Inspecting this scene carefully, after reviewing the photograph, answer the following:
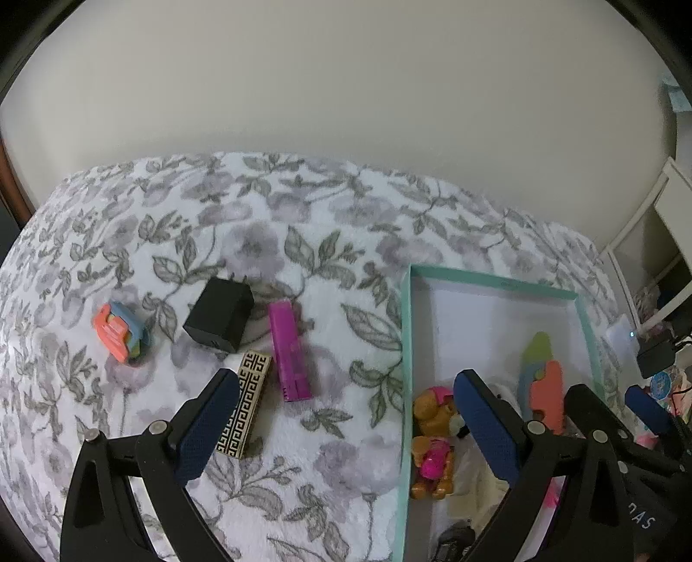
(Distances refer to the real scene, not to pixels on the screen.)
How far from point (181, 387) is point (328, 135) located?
349 millimetres

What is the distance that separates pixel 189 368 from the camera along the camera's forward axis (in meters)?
0.18

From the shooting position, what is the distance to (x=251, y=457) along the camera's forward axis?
0.15 m

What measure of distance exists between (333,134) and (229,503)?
1.382ft

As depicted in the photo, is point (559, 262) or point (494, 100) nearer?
point (494, 100)

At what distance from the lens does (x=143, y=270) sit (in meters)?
0.22

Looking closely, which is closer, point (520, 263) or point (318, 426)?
point (318, 426)

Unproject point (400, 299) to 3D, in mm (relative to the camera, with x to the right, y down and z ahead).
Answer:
(48, 2, 225)

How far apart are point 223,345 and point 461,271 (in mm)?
203

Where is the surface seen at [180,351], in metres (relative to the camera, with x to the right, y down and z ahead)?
(-0.136, 0.045, 0.186)

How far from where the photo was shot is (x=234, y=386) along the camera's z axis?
0.10 m

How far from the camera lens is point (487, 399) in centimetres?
8.1

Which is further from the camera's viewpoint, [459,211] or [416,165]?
[416,165]

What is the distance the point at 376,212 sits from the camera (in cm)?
28.6

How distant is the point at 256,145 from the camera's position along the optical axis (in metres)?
0.34

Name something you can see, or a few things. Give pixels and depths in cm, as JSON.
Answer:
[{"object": "matte black cube charger", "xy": [218, 314], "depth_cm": 17.8}, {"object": "floral bedspread", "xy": [302, 215], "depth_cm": 27.4}, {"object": "teal-rimmed box", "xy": [405, 346], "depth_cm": 19.1}, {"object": "glossy magenta bar", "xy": [288, 351], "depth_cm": 18.9}, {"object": "small orange-and-blue clip-like toy", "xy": [120, 331], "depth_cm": 16.6}, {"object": "brown-and-pink toy pup", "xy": [432, 437], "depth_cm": 13.9}]

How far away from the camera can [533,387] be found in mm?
171

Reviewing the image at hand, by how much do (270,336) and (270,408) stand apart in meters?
0.06
